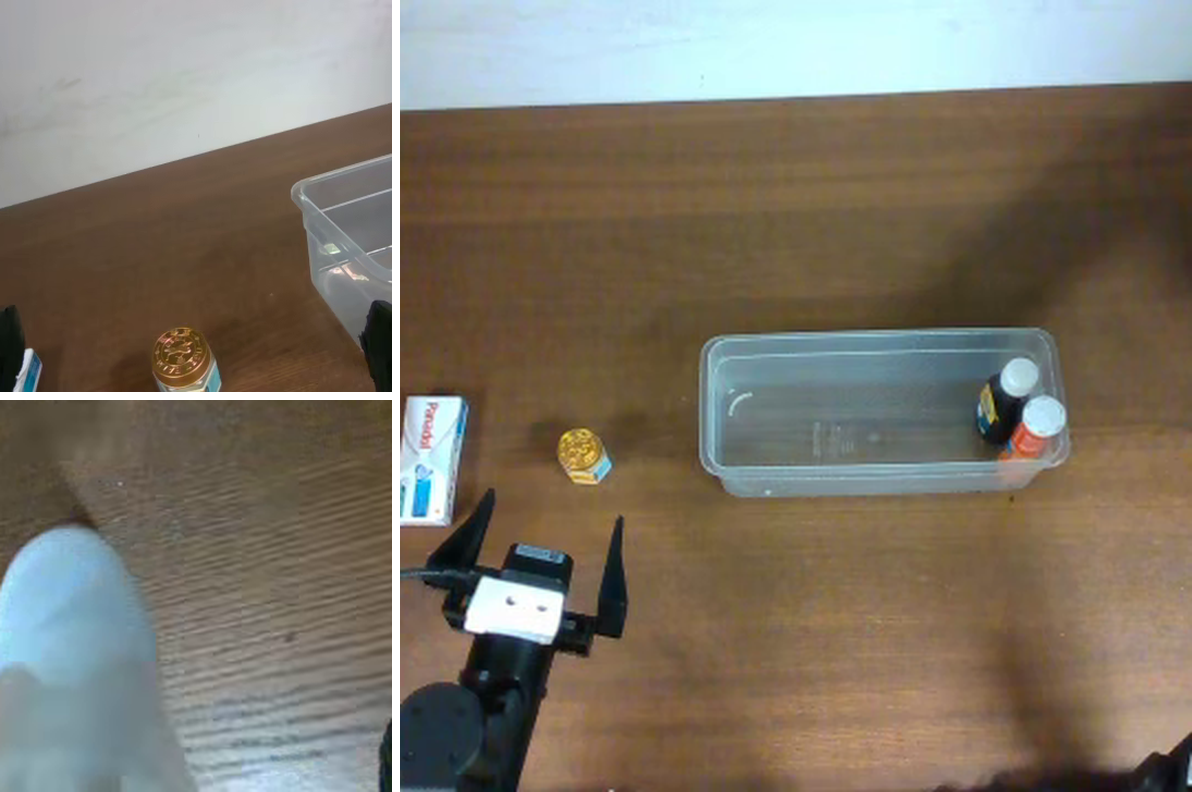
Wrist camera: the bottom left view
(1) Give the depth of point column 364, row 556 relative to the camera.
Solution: 21.2 centimetres from the camera.
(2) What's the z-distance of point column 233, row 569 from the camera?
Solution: It's 20.3 centimetres away.
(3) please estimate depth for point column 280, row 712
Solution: Approximately 21.3 centimetres.
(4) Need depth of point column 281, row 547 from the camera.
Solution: Estimated at 20.6 centimetres.
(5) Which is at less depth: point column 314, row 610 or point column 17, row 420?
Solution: Point column 17, row 420.
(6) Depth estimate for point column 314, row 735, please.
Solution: 21.6 centimetres.
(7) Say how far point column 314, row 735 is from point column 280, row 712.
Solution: About 1.4 centimetres, straight-line.
